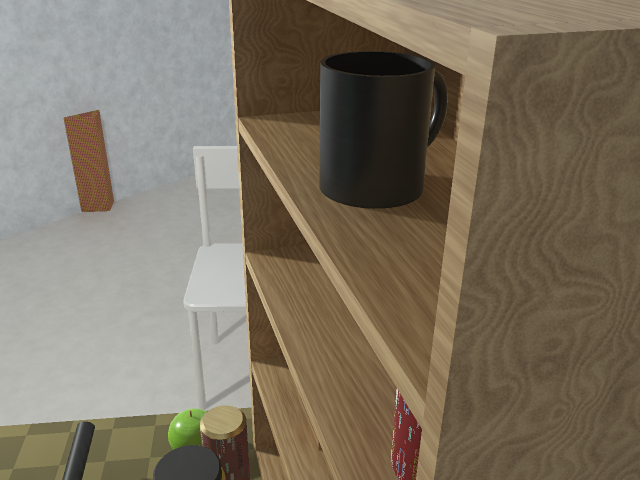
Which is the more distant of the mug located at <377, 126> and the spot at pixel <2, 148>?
the spot at pixel <2, 148>

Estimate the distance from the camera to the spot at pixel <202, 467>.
about 0.637 metres

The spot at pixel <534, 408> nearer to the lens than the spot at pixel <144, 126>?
yep

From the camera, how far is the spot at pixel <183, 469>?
about 0.634 metres

